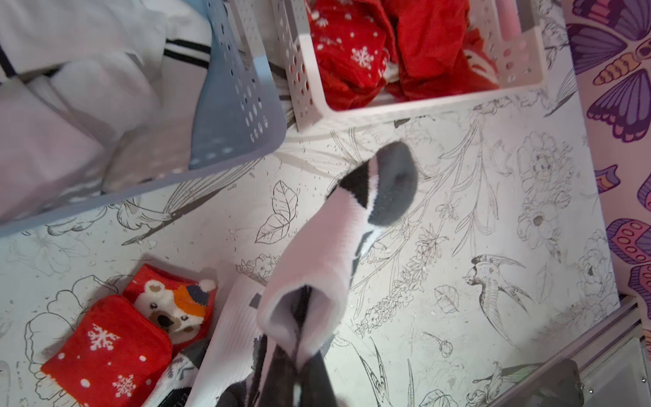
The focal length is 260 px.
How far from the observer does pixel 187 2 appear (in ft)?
0.79

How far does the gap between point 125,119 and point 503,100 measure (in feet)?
1.61

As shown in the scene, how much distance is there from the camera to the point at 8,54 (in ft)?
0.44

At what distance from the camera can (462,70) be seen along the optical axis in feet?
1.04

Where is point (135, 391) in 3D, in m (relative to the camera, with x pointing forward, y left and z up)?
(0.195, 0.152, -0.141)

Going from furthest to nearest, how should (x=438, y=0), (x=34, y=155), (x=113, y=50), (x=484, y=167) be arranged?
(x=484, y=167)
(x=438, y=0)
(x=113, y=50)
(x=34, y=155)

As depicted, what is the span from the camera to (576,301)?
0.48 meters

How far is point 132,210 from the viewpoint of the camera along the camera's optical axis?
22.0 centimetres

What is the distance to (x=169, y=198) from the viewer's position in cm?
23.3

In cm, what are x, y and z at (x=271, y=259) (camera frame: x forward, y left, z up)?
(27.1, 5.8, -5.5)

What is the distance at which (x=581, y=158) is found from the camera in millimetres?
499

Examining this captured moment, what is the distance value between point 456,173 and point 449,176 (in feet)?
0.05

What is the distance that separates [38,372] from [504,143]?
58.9cm

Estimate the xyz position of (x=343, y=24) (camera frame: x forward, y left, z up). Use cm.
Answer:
(26.5, -1.7, 16.7)

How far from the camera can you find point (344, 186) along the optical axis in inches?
4.26

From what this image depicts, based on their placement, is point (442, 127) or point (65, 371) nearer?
point (65, 371)

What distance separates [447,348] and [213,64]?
1.384ft

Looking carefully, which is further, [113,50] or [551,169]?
[551,169]

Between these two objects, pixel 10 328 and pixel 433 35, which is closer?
pixel 10 328

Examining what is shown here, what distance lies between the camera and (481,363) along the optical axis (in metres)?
0.39

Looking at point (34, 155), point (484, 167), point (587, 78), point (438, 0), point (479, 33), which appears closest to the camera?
point (34, 155)

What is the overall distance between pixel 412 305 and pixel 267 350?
0.30 metres

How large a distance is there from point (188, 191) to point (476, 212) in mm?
374
